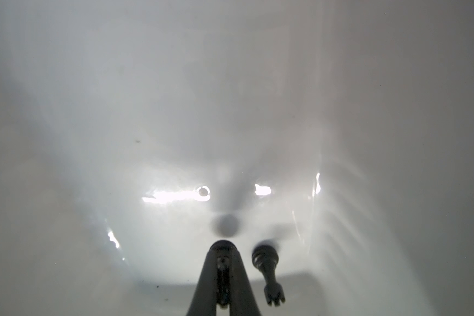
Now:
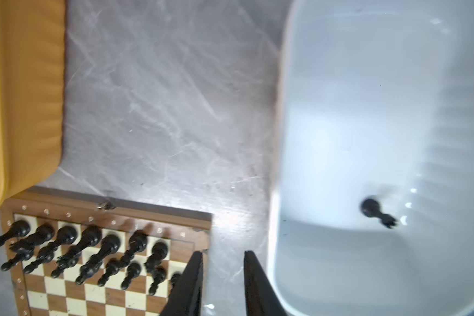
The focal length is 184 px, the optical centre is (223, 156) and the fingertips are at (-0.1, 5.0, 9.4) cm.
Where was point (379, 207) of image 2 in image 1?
[274, 264]
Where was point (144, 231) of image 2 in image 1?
out of view
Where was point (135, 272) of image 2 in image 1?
out of view
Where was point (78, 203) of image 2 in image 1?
out of view
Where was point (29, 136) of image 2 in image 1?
out of view
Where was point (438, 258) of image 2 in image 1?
out of view
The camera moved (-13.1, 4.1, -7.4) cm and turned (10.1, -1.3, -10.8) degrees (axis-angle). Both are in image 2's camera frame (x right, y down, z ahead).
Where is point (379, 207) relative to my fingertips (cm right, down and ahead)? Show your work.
Match in image 1: (274, 264)
Lens distortion: small
Corrected for the turn = (274, 264) rotated by (-10.1, 1.3, 10.8) degrees = (258, 324)
Parallax in x = 258 − 379 = -121 px
Pixels from centre = 258 − 223 = 35 px
Depth = (focal length × move right − pixels from centre × move ahead) / parallax = (184 × (-13.1) − 35 × (-7.4)) / (-121) = (-2410.4 − (-259)) / (-121) = -2151.4 / (-121) = 17.8 cm
Right of the camera ≈ 15.2 cm
Down from the camera ≈ 4.7 cm
From the fingertips = (right, down, depth) − fingertips = (15.2, 4.7, 17.8) − (-0.1, 5.0, 9.4) = (15.3, -0.3, 8.4) cm
Between the fingers? no
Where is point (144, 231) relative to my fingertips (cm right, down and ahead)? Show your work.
Match in image 1: out of view, so can't triangulate
Estimated depth ≈ 19.9 cm
Right of the camera ≈ -8.6 cm
Down from the camera ≈ 7.6 cm
From the fingertips = (right, down, depth) − fingertips = (-8.6, 7.6, 19.9) − (-0.1, 5.0, 9.4) = (-8.5, 2.6, 10.5) cm
Between the fingers? no
